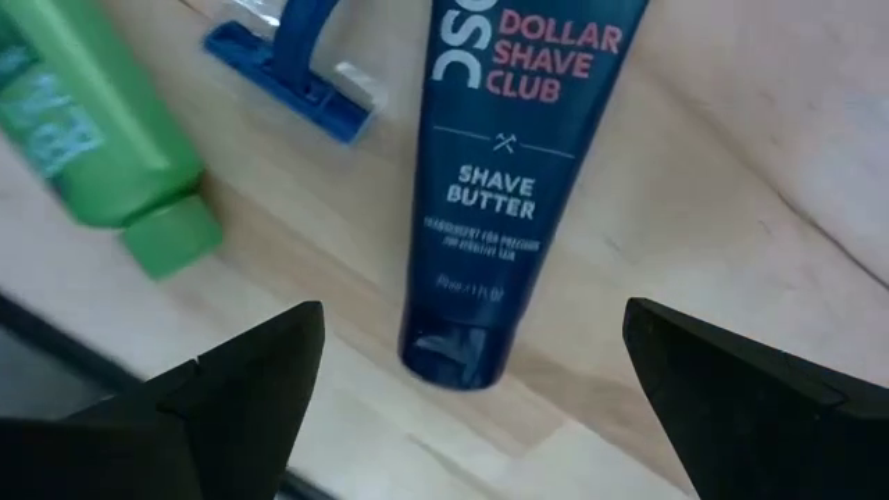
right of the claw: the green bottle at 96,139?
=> no
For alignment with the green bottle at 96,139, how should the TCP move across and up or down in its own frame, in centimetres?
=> left: 8.9 centimetres, up: 4.3 centimetres
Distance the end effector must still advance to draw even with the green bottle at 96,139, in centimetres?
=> around 0.8 centimetres
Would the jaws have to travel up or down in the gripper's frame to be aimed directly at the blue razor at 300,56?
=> up
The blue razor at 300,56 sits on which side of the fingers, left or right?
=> left
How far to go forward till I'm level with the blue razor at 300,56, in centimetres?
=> around 1.1 centimetres
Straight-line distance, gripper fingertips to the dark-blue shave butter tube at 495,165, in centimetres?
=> around 3.9 centimetres
